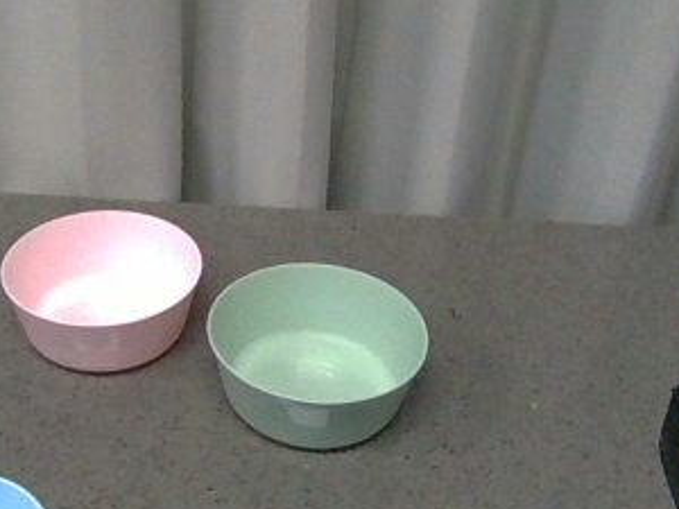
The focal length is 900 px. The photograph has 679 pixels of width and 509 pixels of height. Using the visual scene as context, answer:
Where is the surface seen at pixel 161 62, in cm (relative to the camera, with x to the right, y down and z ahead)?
(-12.7, -13.8, 63.1)

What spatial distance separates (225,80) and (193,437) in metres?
0.291

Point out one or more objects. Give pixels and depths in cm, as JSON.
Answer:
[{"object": "round pale green plastic bowl", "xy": [317, 354], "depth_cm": 54.0}, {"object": "round pink plastic bowl", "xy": [102, 290], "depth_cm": 57.4}]

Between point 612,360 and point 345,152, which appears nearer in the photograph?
point 612,360

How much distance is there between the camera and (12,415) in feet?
1.557

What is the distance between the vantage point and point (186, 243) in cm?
55.9

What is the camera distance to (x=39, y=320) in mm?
478

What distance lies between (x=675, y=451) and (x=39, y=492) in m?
0.388

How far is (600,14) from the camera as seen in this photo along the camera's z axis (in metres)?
0.662

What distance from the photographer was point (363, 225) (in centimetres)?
67.9

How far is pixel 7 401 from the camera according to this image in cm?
48.2

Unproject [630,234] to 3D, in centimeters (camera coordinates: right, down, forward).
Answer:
(21.0, -1.6, 70.1)

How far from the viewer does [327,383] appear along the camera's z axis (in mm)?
520

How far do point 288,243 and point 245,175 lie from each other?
8.0 cm

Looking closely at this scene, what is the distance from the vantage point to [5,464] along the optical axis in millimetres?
446

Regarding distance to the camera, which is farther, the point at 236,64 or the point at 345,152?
the point at 345,152

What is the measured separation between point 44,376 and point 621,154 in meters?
0.445

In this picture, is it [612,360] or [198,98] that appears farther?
[198,98]
